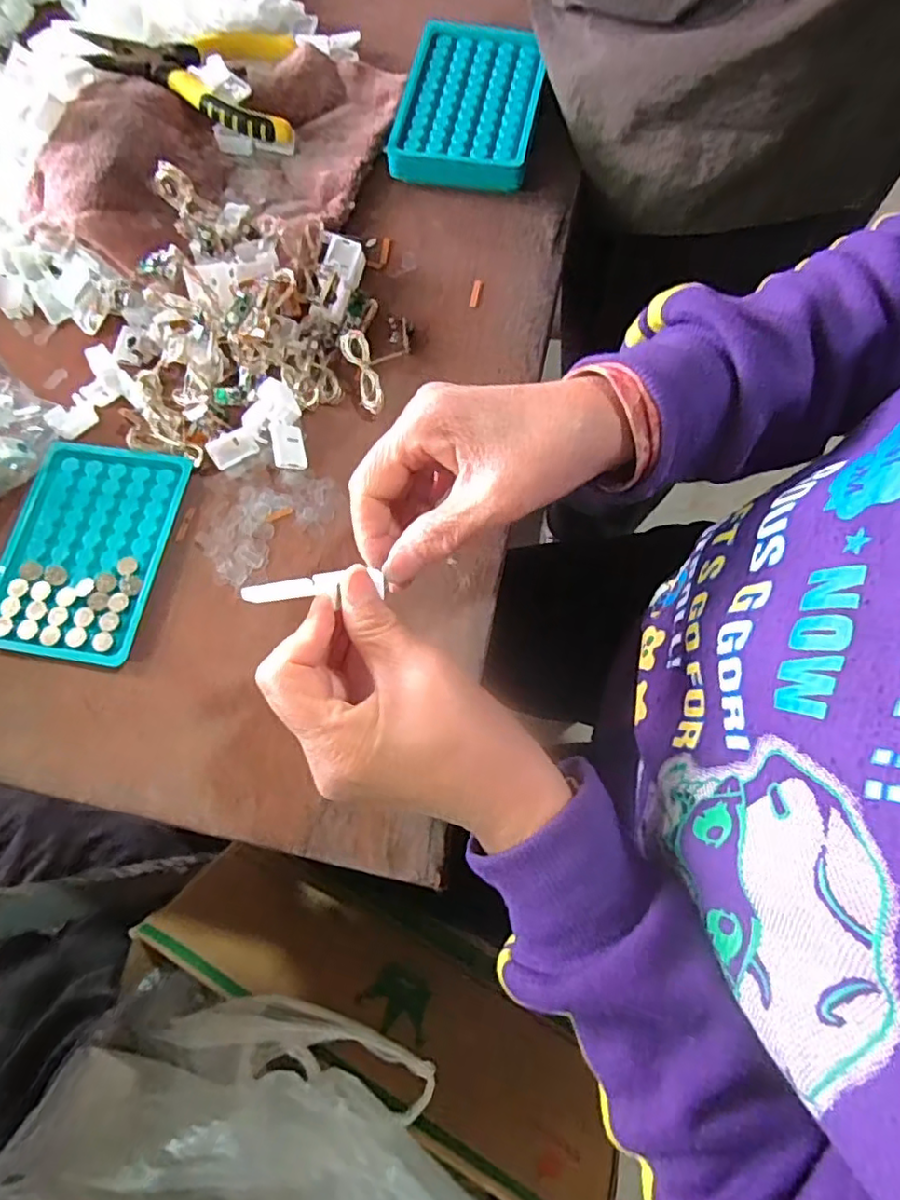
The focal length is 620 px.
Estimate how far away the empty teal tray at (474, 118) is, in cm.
44.6
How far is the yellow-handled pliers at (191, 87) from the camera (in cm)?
44.8
